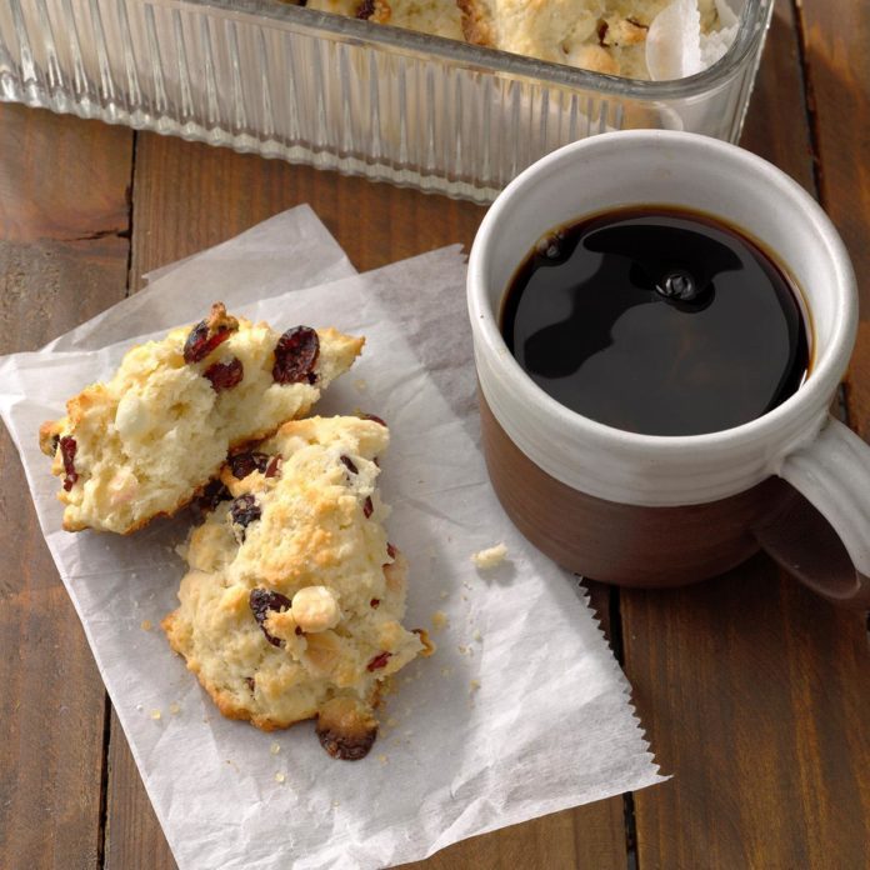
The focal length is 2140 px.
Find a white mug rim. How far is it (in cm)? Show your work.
Position in the image: (644, 441)
Edges: (471, 269), (854, 336)
Size in pixels = √((854 - 471)² + (336 - 269)²) = 389 px
Real size ≈ 8.8 cm
Depth = focal length × real size / size in pixels = 2140 × 8.8 / 389 = 48.4 cm
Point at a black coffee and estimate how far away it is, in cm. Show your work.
Position in the image: (656, 321)
Edges: (506, 296), (809, 351)
Size in pixels = √((809 - 506)² + (351 - 296)²) = 308 px
Real size ≈ 7.3 cm
Depth = focal length × real size / size in pixels = 2140 × 7.3 / 308 = 50.7 cm
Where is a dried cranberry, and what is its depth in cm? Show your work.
Position in the image: (265, 608)
Edges: (264, 589), (273, 645)
Size in pixels = √((273 - 264)² + (645 - 589)²) = 57 px
Real size ≈ 1.4 cm
Depth = focal length × real size / size in pixels = 2140 × 1.4 / 57 = 52.6 cm
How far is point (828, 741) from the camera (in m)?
0.53
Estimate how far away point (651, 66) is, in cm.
56.9
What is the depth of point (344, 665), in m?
0.52
